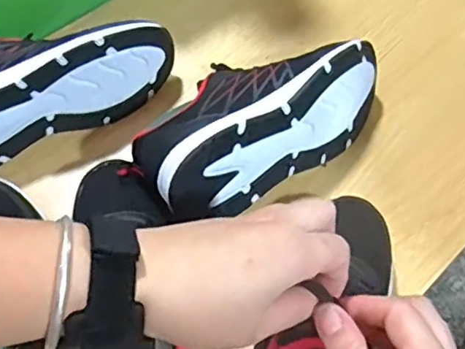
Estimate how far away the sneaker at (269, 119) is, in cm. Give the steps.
Edge pixels: (152, 183), (375, 53)
True size across the view ≈ 23.1 cm
Size in the image = √((375 - 152)² + (183 - 53)²) = 258 px
Focal length ≈ 580 px
Distance = focal length × true size / size in the image = 580 × 23.1 / 258 = 51.9 cm
